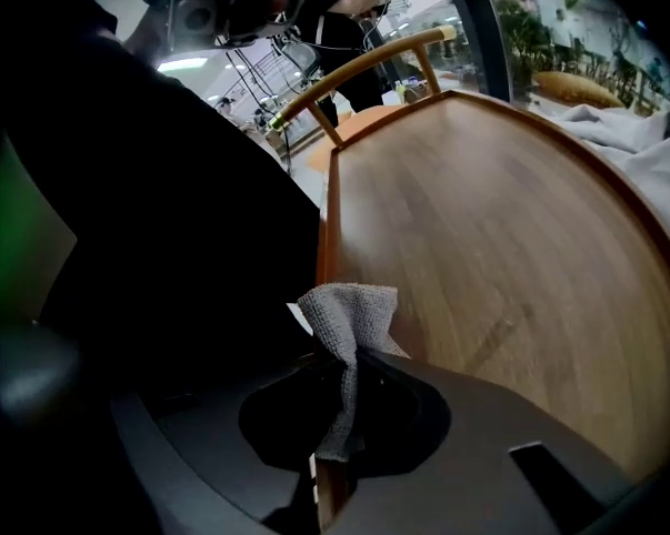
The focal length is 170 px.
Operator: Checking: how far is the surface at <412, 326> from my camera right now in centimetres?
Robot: 10 cm.
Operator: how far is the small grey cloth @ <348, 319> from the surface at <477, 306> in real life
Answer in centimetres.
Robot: 8 cm.
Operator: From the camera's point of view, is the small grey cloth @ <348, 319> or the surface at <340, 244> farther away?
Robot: The surface at <340, 244>.
